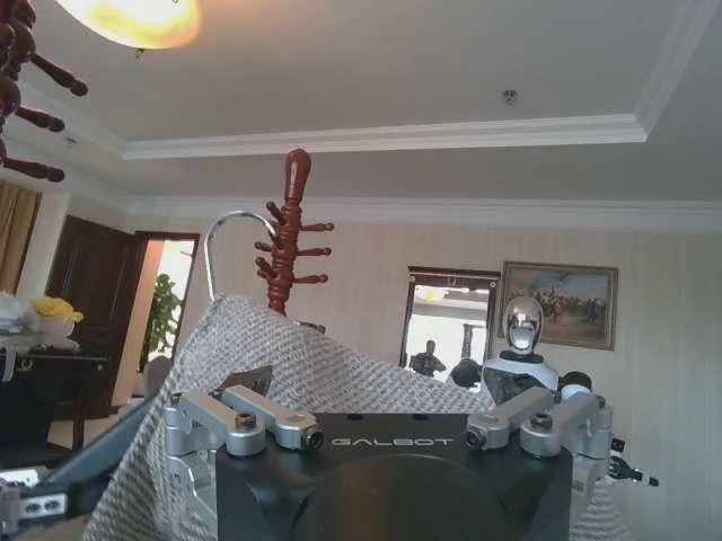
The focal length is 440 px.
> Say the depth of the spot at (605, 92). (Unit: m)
2.299 metres
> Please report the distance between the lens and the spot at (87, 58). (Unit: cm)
264.2 centimetres
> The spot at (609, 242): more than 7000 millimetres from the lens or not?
no
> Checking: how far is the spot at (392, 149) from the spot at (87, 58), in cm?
195.7 centimetres
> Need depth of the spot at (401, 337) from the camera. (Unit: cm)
370.2 centimetres
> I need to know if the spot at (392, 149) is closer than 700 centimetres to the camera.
yes
